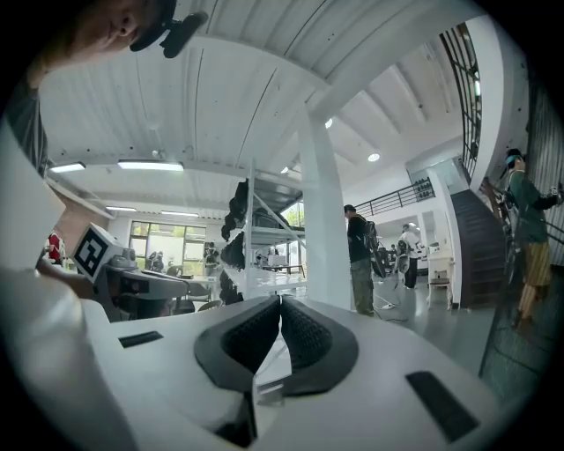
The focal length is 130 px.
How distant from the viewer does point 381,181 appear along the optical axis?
5323 mm

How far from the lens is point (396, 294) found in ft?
6.97

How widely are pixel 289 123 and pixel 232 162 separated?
1174 mm

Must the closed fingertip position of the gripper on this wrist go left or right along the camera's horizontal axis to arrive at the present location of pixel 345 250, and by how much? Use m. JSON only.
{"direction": "right", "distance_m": 0.460}

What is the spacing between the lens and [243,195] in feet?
2.96

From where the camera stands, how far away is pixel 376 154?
4.52 metres

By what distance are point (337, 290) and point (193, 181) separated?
10.785ft

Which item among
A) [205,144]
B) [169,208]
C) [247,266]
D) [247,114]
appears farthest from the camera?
[169,208]

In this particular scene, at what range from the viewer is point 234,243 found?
0.83m

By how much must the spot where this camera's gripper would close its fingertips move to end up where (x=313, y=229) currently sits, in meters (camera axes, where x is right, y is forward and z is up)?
(0.226, 0.820, 0.033)

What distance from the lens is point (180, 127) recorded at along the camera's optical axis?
4.104ft

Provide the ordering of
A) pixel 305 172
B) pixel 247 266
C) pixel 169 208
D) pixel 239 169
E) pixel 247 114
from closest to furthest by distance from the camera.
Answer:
pixel 247 266 → pixel 305 172 → pixel 247 114 → pixel 239 169 → pixel 169 208

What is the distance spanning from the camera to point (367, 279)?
1588mm

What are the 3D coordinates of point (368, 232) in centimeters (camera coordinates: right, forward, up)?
(121.8, 168.0, -7.7)

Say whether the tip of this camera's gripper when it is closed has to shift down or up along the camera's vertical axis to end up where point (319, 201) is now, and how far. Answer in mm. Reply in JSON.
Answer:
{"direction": "up", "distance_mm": 230}

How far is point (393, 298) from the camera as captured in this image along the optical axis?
1.97 m

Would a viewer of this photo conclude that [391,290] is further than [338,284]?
Yes

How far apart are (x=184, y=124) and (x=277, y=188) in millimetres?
1569

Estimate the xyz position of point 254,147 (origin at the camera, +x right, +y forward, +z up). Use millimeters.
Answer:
(-427, 1812, 1200)

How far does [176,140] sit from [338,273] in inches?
101.43

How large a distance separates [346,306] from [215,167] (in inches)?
102.06

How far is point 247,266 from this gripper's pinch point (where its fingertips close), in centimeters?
74.2

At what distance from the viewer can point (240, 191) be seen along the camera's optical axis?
909 mm

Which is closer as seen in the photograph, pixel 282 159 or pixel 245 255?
pixel 245 255

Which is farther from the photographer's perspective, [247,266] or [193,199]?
[193,199]

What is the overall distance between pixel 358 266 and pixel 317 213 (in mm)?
1330

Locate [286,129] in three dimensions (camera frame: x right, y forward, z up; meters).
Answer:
(0.058, 1.520, 1.291)
